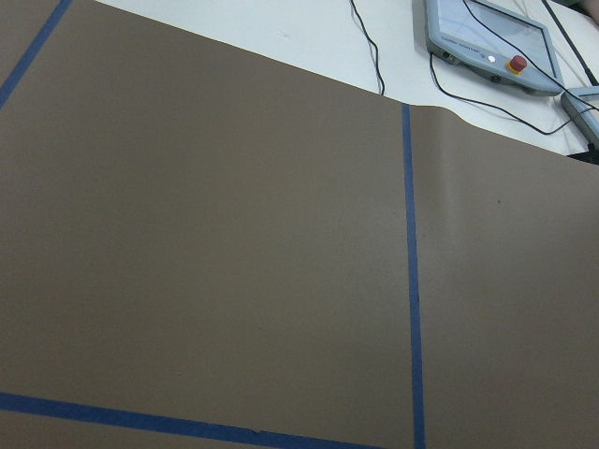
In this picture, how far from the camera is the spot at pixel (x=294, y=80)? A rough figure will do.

0.50 m

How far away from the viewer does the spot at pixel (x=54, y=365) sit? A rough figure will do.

0.29 m

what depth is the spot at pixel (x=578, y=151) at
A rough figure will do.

0.80 m

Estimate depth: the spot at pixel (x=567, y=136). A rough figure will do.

0.82 m

